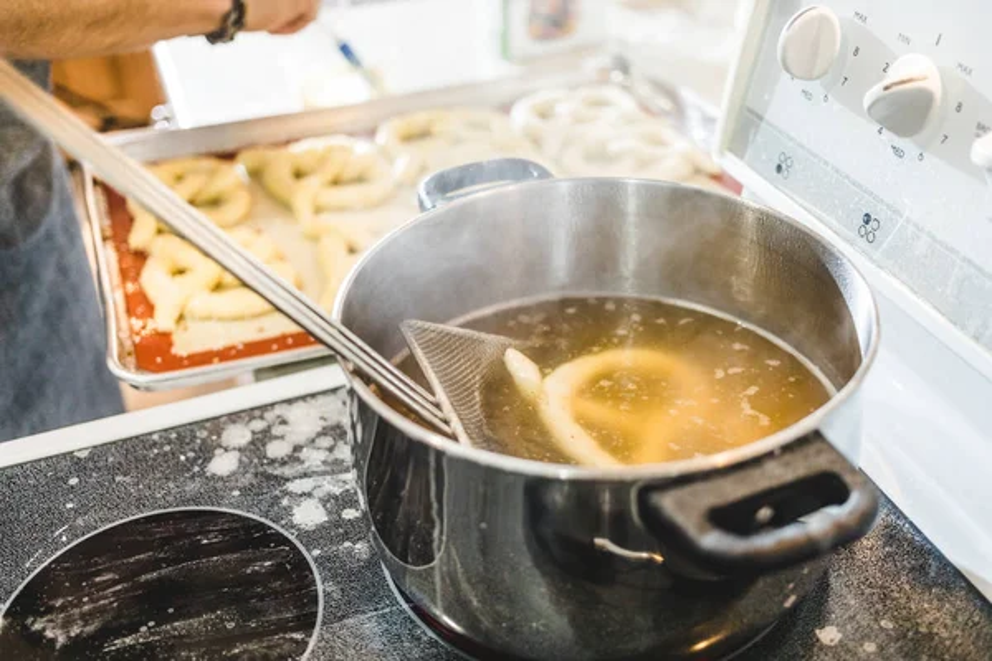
Q1. Give me the range from the camera to the pot rim located at (619, 470).
A1. 64.6 centimetres

Q2. The pot rim located at (619, 470): how long?
A2. 23.7 centimetres

Q3. Does a 1.9 centimetres opening suffice to grasp the stove control knob located at (906, 96) across its width? Reply YES or NO.
A3. NO

Q4. From end to end, how long is the pot handle located at (764, 509)?
A4. 10.4 centimetres

Q5. how far between the stove control knob located at (906, 96) and the raw dough twist located at (448, 141)
A5. 76.2 centimetres

Q6. How much distance separates the camera from the metal baking tray located at (314, 128)?
A6. 149.5 centimetres

